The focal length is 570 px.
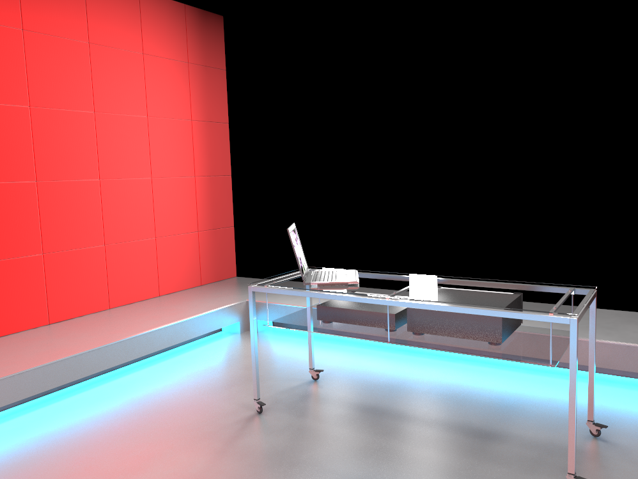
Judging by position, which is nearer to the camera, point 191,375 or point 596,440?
point 596,440

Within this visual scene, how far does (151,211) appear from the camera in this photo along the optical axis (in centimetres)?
471

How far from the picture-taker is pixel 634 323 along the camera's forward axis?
3.49 metres

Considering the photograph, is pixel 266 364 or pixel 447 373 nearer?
pixel 447 373

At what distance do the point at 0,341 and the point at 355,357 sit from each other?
7.47ft

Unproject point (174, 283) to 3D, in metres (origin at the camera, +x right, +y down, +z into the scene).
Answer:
(-1.26, 0.39, 4.94)

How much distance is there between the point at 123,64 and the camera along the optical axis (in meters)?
4.42

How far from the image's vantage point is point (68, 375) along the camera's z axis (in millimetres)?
3229

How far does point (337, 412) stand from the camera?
9.67 feet

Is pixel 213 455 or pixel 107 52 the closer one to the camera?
pixel 213 455

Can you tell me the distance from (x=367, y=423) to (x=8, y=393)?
1.86 m

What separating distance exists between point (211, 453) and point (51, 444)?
2.62 ft

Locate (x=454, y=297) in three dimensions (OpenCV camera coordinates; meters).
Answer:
(0.58, 0.25, 2.41)

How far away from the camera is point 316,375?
3.40 metres

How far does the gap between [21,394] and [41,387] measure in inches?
4.5

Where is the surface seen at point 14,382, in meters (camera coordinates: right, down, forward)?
(-1.59, 0.75, 2.97)

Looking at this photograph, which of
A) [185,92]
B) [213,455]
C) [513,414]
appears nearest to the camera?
[213,455]

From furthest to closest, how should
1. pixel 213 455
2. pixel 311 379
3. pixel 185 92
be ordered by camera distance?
pixel 185 92 > pixel 311 379 > pixel 213 455

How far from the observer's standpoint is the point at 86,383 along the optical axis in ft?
11.5

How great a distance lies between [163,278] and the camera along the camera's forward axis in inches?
191

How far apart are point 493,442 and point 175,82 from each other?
3827mm

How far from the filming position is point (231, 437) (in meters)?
2.71

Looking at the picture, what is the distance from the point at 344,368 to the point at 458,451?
1198 millimetres
